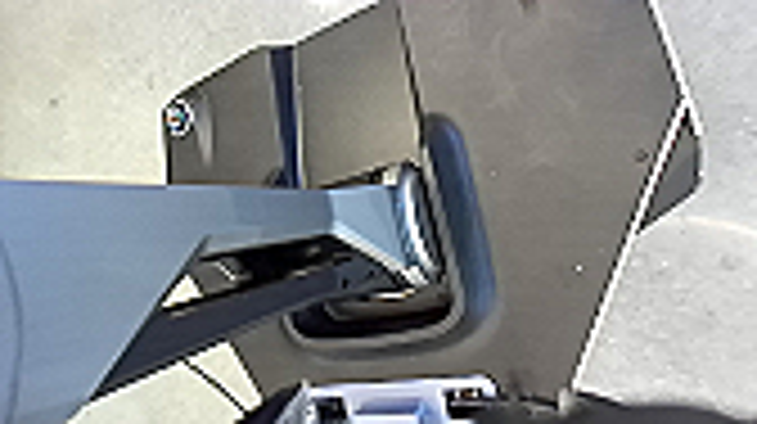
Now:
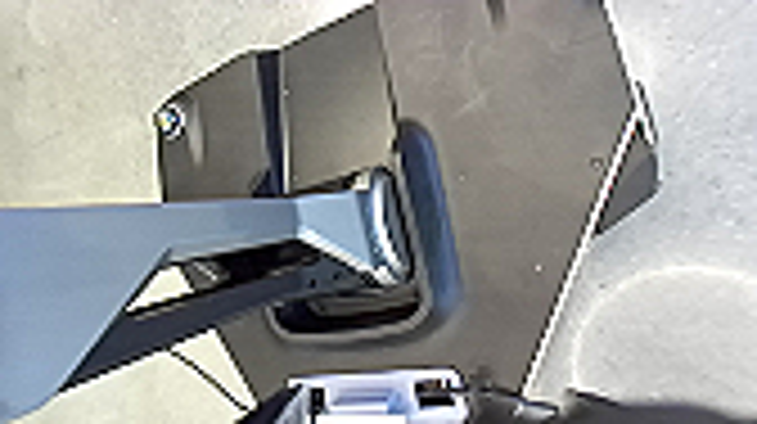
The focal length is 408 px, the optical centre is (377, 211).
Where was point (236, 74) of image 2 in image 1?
[248, 70]
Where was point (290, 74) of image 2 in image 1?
[304, 69]
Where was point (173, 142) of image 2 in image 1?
[182, 138]
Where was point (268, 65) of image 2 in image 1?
[281, 61]
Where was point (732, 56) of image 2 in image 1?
out of view
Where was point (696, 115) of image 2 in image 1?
[721, 112]
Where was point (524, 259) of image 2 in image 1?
[564, 259]
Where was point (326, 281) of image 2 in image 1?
[358, 282]
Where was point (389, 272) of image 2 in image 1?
[421, 272]
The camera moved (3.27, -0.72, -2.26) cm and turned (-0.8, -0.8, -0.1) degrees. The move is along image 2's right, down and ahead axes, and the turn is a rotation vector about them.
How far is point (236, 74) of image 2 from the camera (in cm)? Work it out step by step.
In image 1: (248, 70)
Lens distortion: small
Without the rotation = (248, 70) rotated by (0.8, 0.8, 0.1) degrees = (254, 64)
Disparity in x = 254 - 236 = 18 px
Pixels from centre = 254 - 377 = -123 px
Depth = (focal length * move right - pixels from centre * move ahead) / disparity = (408 * 3.27 - (-123) * (-2.26)) / 18 = (1334.16 - 277.98) / 18 = 1056.18 / 18 = 58.7 cm
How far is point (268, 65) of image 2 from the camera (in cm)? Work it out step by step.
In image 1: (281, 61)
Lens distortion: small
Without the rotation = (281, 61) rotated by (0.8, 0.8, 0.1) degrees = (287, 55)
Disparity in x = 287 - 268 = 19 px
Pixels from centre = 287 - 377 = -90 px
Depth = (focal length * move right - pixels from centre * move ahead) / disparity = (408 * 3.27 - (-90) * (-2.26)) / 19 = (1334.16 - 203.4) / 19 = 1130.76 / 19 = 59.5 cm
